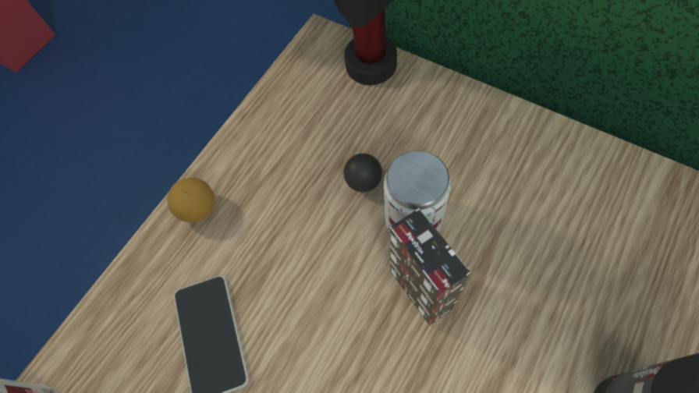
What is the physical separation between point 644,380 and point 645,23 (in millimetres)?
499

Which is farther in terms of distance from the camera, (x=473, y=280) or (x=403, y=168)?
(x=473, y=280)

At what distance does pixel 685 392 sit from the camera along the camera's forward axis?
409 millimetres

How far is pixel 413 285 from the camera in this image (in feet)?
1.996

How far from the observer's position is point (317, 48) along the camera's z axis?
87.5 cm

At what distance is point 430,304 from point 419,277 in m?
0.049

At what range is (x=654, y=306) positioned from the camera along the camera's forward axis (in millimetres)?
648

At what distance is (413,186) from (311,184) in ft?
0.685

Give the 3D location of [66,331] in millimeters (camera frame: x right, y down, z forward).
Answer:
(-390, 186, 694)

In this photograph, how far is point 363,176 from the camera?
704mm

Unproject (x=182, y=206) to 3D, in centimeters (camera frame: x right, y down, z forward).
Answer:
(-23.3, 1.4, 70.1)

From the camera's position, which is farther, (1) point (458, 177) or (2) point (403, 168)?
(1) point (458, 177)

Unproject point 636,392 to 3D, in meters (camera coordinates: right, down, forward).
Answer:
(0.281, 0.192, 0.493)

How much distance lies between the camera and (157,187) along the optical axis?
4.863ft

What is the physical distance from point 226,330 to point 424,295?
0.271m

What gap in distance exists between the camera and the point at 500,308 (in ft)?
2.171

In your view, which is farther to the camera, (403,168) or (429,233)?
(403,168)

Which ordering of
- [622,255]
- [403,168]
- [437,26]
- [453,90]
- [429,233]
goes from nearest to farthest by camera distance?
1. [429,233]
2. [403,168]
3. [622,255]
4. [453,90]
5. [437,26]

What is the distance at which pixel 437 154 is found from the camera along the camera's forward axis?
2.517 ft

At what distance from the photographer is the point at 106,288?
71.7cm

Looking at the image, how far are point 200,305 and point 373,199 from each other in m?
0.284

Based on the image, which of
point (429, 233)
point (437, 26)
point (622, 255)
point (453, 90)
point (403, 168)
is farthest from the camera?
point (437, 26)

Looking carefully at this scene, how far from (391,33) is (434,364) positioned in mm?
675
